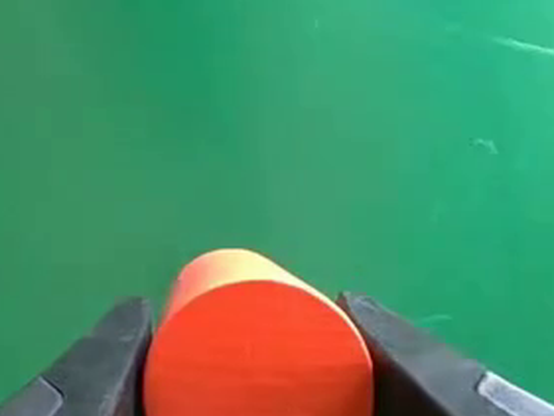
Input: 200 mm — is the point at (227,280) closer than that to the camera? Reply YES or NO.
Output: YES
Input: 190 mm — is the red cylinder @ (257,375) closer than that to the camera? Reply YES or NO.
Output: YES
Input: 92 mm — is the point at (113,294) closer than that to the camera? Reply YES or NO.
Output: NO
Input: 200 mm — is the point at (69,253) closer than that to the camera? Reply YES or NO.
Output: YES
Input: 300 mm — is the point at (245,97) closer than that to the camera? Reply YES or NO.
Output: YES
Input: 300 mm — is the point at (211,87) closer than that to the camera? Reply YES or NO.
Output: YES
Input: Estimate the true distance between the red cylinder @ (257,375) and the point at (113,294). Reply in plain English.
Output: The 3D distance between the red cylinder @ (257,375) and the point at (113,294) comes to 81 mm.
